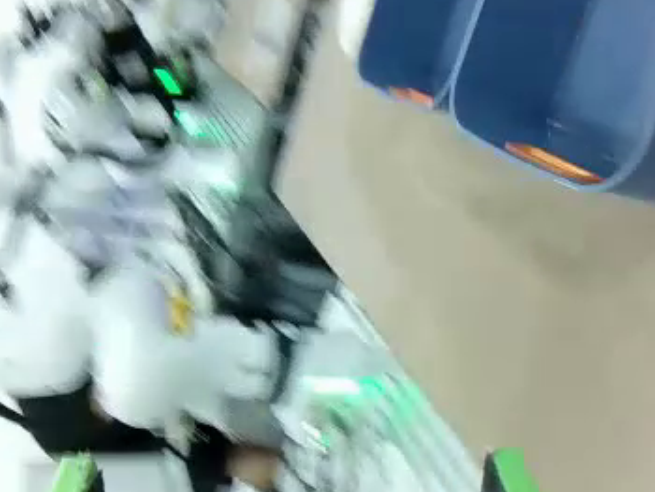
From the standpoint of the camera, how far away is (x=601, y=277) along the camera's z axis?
442 mm

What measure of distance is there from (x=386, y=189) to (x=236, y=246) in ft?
4.29

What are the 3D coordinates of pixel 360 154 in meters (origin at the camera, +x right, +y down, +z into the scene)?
(0.041, -0.117, 0.859)

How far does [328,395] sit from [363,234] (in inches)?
12.11

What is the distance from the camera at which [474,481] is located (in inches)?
28.89

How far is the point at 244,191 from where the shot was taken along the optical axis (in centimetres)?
201.5

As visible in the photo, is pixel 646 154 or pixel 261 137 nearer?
pixel 646 154

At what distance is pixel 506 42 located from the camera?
18.21 inches

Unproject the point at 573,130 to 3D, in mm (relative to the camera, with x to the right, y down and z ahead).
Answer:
(183, -88, 479)

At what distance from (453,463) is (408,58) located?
471 millimetres

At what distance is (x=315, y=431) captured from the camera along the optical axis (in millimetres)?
1007

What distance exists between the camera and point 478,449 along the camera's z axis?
530 millimetres

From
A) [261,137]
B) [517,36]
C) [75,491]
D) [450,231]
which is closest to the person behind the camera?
[75,491]

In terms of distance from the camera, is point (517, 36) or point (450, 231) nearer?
point (517, 36)

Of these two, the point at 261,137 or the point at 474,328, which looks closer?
the point at 474,328

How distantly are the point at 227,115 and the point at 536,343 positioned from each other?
6.381 ft

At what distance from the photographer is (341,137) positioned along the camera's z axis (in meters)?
0.92

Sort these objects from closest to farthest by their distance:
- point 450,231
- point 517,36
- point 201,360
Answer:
1. point 517,36
2. point 450,231
3. point 201,360

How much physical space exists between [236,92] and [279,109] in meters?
0.34

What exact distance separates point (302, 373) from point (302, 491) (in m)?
0.26

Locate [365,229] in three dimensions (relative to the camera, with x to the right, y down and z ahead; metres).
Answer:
(0.046, -0.020, 0.807)

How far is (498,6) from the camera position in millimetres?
449

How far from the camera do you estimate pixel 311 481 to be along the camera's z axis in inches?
42.50
